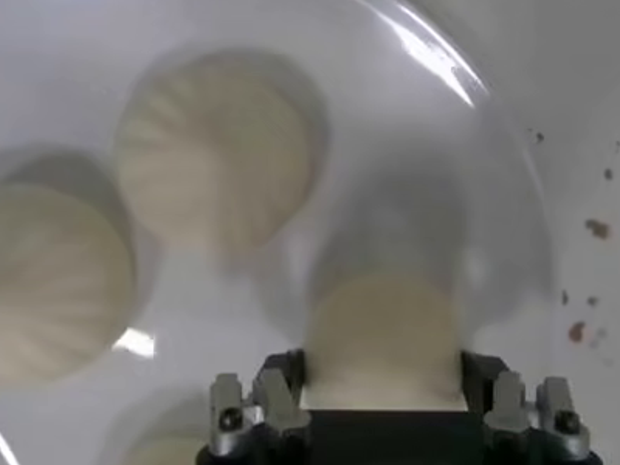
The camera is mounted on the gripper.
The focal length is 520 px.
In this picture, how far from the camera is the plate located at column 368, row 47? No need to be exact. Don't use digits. Twenty-four centimetres
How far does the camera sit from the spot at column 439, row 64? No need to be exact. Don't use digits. Twenty-four centimetres
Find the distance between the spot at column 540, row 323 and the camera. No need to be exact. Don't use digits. Twenty-five centimetres
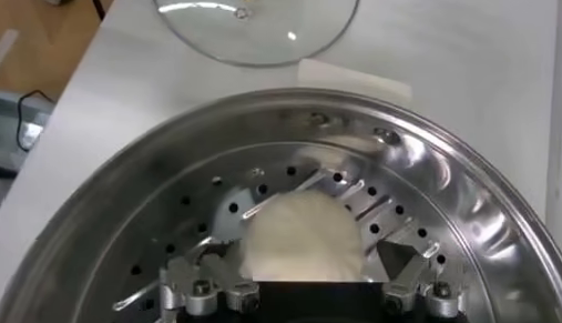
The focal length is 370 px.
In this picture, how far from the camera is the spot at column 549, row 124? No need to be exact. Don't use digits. Forty-eight centimetres
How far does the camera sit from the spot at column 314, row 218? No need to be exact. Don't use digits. Twenty-four centimetres
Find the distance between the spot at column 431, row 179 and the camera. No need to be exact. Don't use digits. Twenty-four centimetres
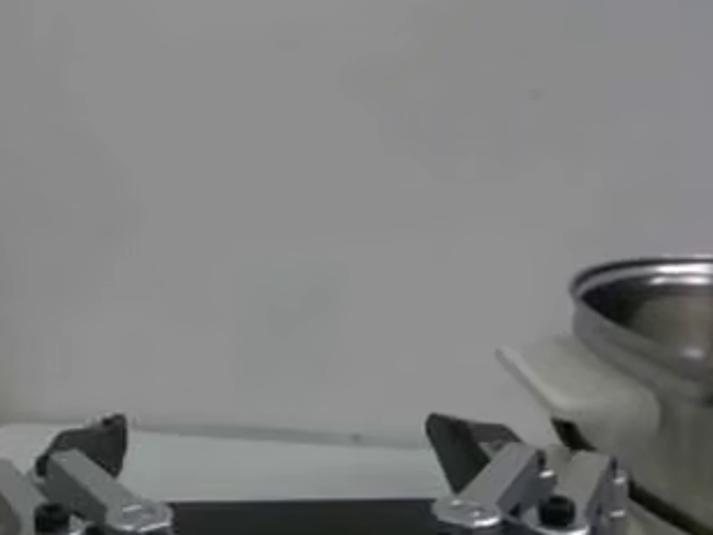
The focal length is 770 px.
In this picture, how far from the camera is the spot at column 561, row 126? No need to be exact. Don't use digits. Sixty-seven centimetres
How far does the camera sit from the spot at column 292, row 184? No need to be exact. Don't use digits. Sixty-seven centimetres
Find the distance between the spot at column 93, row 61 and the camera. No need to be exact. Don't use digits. Sixty-four centimetres
